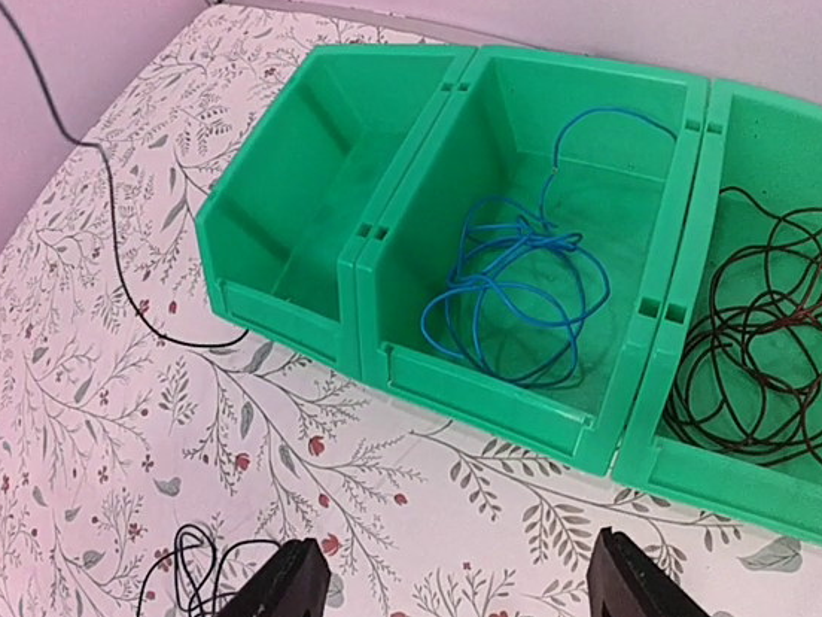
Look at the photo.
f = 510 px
How much further along its pointing direction must the tool tip go to reach the level of the bins at <483, 397> in centimetres?
11.1 cm
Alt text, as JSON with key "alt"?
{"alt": "Green bins on a floral cloth, two of them holding tangled cords, seen from above a black gripper"}
left or right to line up w/ the bins at <483, 397>?
right
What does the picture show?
Three green bins stand in a row on a floral-patterned surface, one empty and the others holding blue and dark reddish cords, with more dark cord lying outside them and two black gripper fingers at the bottom edge.
